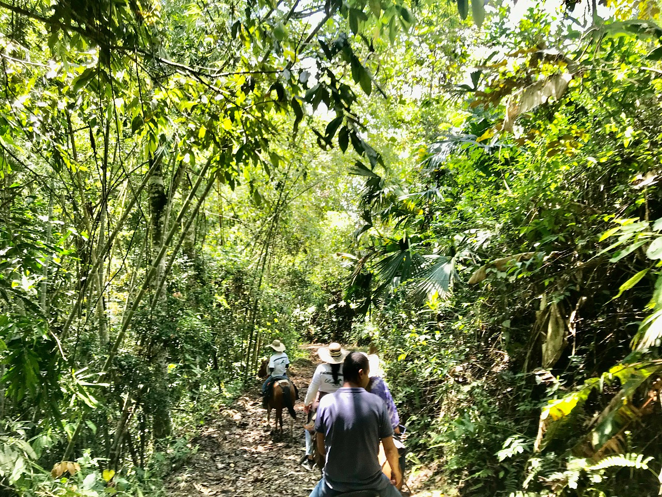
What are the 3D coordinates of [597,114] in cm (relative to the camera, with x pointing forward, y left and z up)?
(389, -235, 118)

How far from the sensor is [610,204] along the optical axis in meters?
3.88

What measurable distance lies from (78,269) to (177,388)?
90.5 inches

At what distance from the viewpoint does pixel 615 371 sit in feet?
9.53

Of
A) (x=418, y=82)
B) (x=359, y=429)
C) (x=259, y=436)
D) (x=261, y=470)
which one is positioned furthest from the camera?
(x=418, y=82)

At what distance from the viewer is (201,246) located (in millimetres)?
8625

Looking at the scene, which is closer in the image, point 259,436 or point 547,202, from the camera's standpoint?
point 547,202

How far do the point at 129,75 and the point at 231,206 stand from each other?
7.68 m

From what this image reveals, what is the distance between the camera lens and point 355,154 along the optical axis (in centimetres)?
1234

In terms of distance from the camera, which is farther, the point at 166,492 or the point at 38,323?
the point at 166,492

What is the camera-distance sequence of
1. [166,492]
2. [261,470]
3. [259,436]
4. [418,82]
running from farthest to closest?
[418,82]
[259,436]
[261,470]
[166,492]

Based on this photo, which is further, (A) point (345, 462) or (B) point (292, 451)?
(B) point (292, 451)

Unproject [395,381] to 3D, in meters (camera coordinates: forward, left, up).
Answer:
(6.64, -0.97, -1.99)

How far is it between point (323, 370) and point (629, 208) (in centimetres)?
336

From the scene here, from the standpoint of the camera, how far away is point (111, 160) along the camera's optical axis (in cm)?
656

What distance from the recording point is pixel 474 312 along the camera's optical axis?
5004 millimetres

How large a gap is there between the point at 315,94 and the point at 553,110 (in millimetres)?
3076

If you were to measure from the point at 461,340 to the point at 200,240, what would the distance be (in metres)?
6.42

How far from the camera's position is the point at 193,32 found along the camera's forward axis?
5.97 m

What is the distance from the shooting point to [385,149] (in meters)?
12.4

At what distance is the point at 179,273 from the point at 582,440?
19.6 feet

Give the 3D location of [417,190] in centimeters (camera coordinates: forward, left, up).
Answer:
(699, -137, 92)

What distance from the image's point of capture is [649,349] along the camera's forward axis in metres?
3.09
